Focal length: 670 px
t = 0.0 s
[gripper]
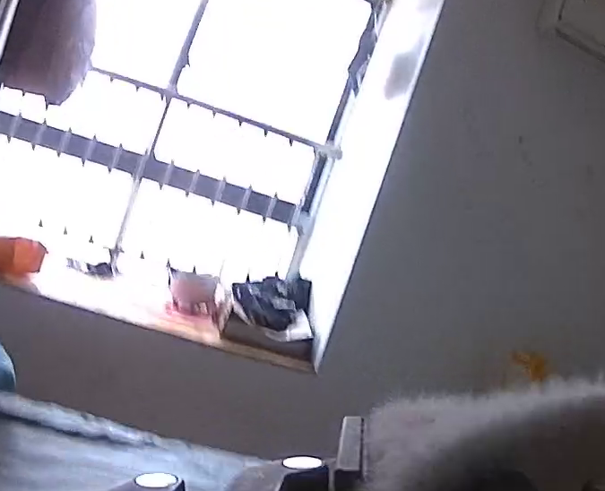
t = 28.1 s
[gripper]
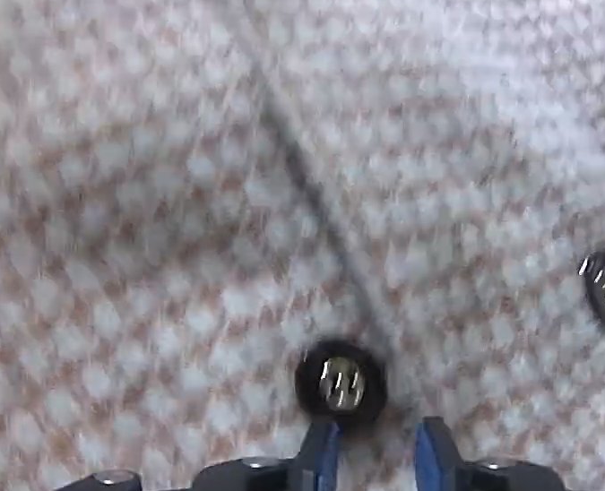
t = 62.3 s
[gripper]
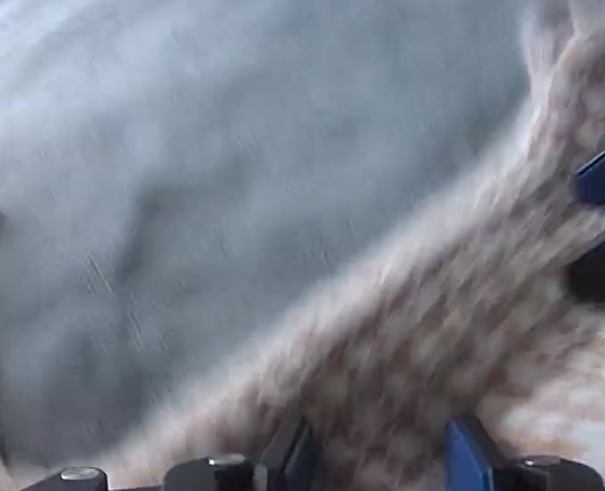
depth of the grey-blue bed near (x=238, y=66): 1 foot
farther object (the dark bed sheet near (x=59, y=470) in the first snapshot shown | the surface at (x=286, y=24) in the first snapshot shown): the surface at (x=286, y=24) in the first snapshot shown
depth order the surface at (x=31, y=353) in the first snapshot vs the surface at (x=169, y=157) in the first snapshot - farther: the surface at (x=169, y=157) in the first snapshot
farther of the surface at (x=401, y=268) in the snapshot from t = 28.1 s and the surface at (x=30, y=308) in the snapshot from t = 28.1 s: the surface at (x=401, y=268) in the snapshot from t = 28.1 s
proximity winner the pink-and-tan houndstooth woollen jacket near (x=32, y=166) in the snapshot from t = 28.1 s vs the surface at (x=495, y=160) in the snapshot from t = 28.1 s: the pink-and-tan houndstooth woollen jacket near (x=32, y=166) in the snapshot from t = 28.1 s
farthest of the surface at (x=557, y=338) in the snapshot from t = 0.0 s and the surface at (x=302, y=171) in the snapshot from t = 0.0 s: the surface at (x=302, y=171) in the snapshot from t = 0.0 s
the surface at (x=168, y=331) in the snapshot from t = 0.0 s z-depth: 8 feet
